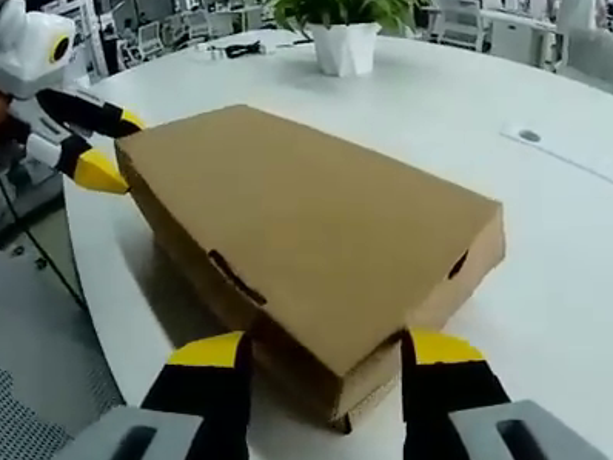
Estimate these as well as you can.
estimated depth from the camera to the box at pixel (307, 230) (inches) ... 6
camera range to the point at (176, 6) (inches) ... 203
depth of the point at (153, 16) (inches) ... 200
